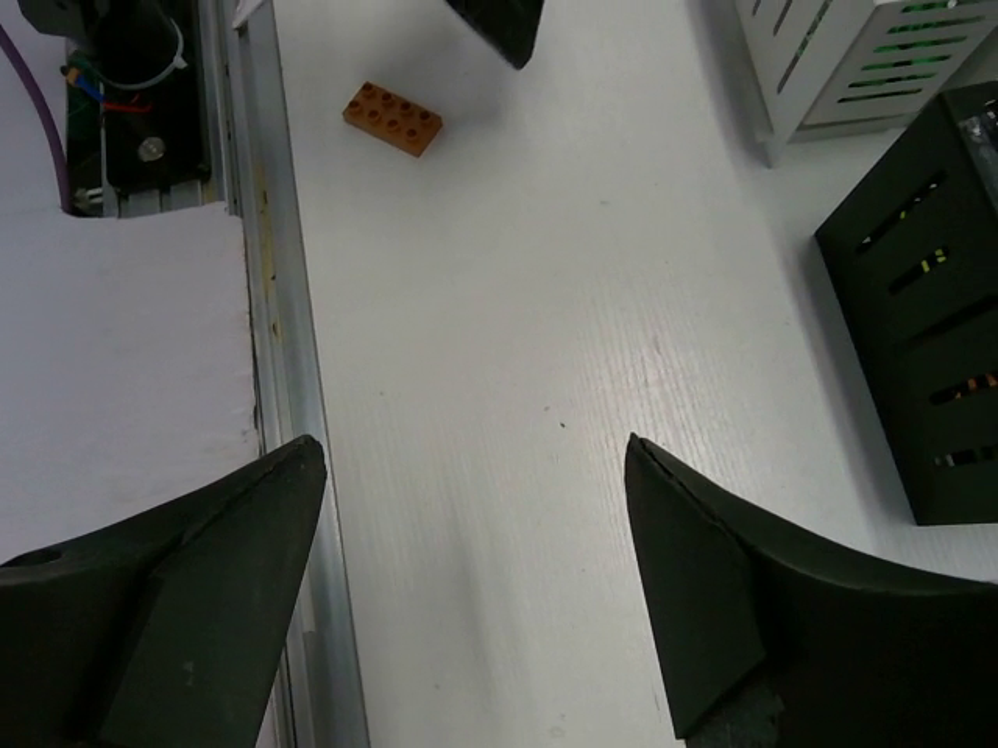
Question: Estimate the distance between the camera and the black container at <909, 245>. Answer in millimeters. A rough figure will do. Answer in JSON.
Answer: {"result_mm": 305}

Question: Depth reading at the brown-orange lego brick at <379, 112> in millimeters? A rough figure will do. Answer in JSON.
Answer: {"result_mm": 421}

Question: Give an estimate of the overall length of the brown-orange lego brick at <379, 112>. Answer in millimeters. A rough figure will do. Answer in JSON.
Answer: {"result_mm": 64}

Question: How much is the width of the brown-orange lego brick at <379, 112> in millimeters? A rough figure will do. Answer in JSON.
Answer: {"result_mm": 32}

